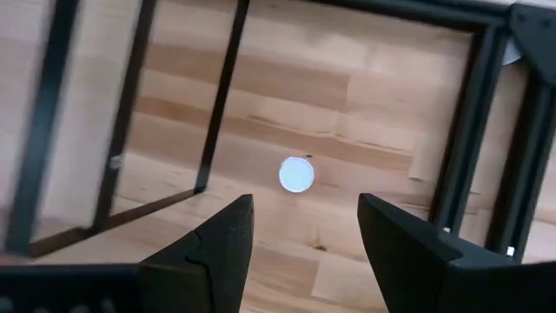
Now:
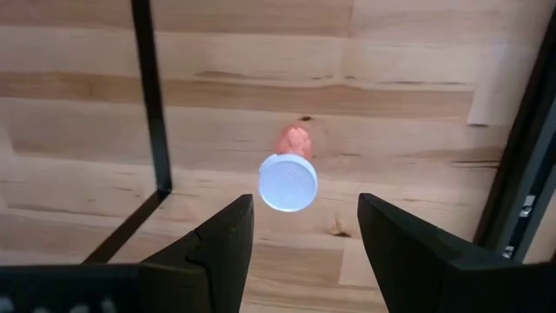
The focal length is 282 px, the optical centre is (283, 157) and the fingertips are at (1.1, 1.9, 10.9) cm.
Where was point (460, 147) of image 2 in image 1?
[404, 192]
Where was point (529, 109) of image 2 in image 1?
[444, 172]
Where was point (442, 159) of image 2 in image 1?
[393, 199]
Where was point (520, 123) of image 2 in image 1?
[440, 181]
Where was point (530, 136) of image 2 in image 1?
[444, 188]
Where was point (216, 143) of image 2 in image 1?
[246, 162]
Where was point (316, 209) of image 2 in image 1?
[304, 223]
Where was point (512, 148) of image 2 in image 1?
[435, 197]
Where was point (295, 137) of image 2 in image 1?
[300, 167]
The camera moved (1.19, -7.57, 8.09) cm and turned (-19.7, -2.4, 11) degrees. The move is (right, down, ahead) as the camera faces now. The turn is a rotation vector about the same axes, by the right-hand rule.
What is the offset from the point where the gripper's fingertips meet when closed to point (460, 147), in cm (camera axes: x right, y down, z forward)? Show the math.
Same point in image 1: (404, 192)
Lens distortion: small
With the camera's turn undone = (404, 192) rotated by (19.7, 2.4, -11) degrees = (417, 68)
Shift in y = 68 − 147 = -79 px
Pixels from centre = 68 − 157 = -89 px
Depth = (focal length × move down − pixels from centre × move ahead) ÷ shift = (282 × (-7.57) − (-89) × 8.09) ÷ (-79) = (-2134.74 − (-720.01)) ÷ (-79) = -1414.73 ÷ (-79) = 17.9 cm
Right of the camera = (x − centre x) × depth ÷ focal length = (460 − 283) × 17.9 ÷ 282 = 11.2 cm
Down from the camera = (y − centre y) × depth ÷ focal length = (147 − 157) × 17.9 ÷ 282 = -0.6 cm
Offset = (right, down, depth) − fingertips = (11.2, -0.6, 17.9) − (1.1, 1.9, 10.9) = (10.1, -2.5, 7.0) cm
Is that point where the fingertips would close? no
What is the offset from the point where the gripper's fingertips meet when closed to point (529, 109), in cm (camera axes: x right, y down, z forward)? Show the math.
Same point in image 1: (444, 172)
Lens distortion: small
With the camera's turn undone = (444, 172) rotated by (19.7, 2.4, -11) degrees = (461, 36)
Shift in y = 36 − 109 = -73 px
Pixels from centre = 36 − 157 = -121 px
Depth = (focal length × move down − pixels from centre × move ahead) ÷ shift = (282 × (-7.57) − (-121) × 8.09) ÷ (-73) = (-2134.74 − (-978.89)) ÷ (-73) = -1155.85 ÷ (-73) = 15.8 cm
Right of the camera ≈ 14.0 cm
Down from the camera ≈ -2.8 cm
Offset = (right, down, depth) − fingertips = (14.0, -2.8, 15.8) − (1.1, 1.9, 10.9) = (12.9, -4.7, 4.9) cm
Is that point where the fingertips would close? no
